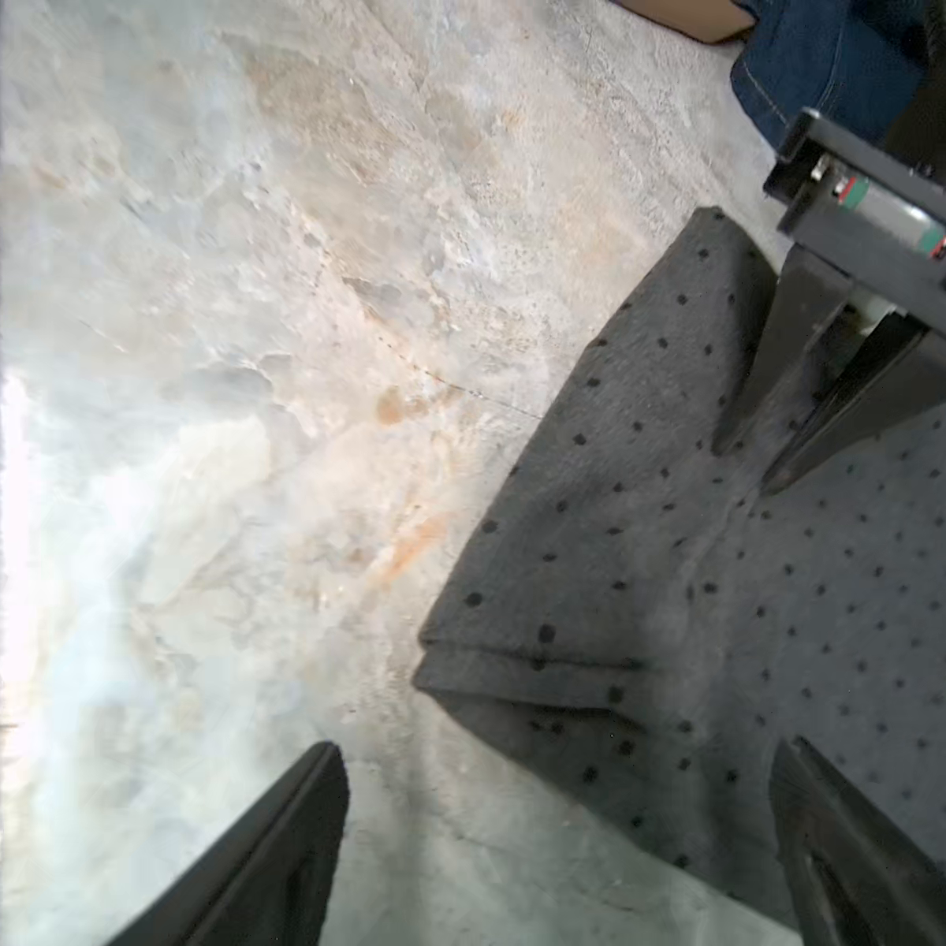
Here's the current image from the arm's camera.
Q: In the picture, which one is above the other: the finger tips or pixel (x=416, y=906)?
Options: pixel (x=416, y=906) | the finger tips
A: the finger tips
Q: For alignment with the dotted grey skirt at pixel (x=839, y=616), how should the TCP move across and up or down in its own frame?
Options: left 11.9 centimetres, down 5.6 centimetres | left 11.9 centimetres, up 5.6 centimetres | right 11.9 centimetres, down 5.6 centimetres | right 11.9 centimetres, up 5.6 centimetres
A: right 11.9 centimetres, down 5.6 centimetres
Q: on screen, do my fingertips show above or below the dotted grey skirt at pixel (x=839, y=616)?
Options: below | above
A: below
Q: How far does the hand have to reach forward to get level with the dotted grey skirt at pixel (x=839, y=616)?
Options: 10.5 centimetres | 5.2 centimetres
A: 10.5 centimetres
